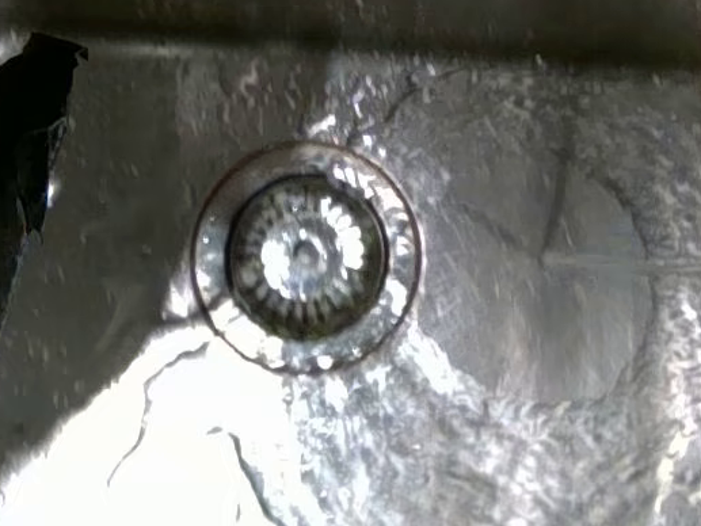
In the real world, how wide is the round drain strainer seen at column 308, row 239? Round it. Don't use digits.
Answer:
Eleven centimetres.
